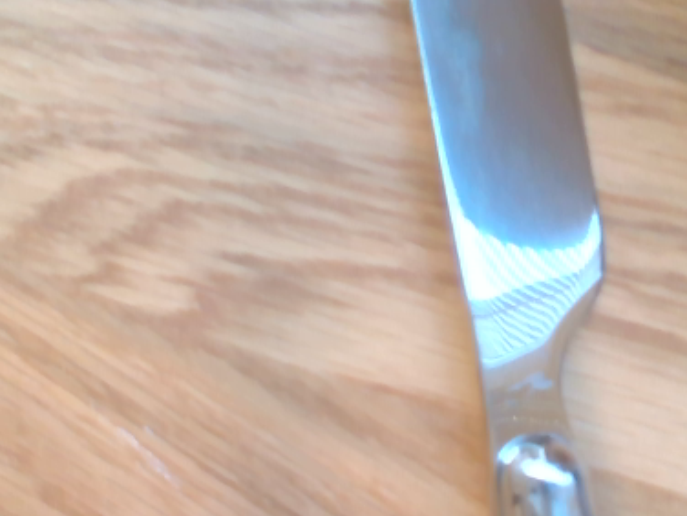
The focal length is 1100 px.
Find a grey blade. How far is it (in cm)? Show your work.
Pixel: (486, 4)
Edges: (438, 141), (580, 115)
Span in pixels = sqrt((580 - 438)**2 + (141 - 115)**2) = 144 px
Physical span ~ 1.9 cm
Distance from the camera = focal length * physical span / span in pixels = 1100 * 1.9 / 144 = 14.5 cm
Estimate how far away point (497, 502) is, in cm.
15.3
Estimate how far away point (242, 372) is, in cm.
15.7
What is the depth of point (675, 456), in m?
0.155
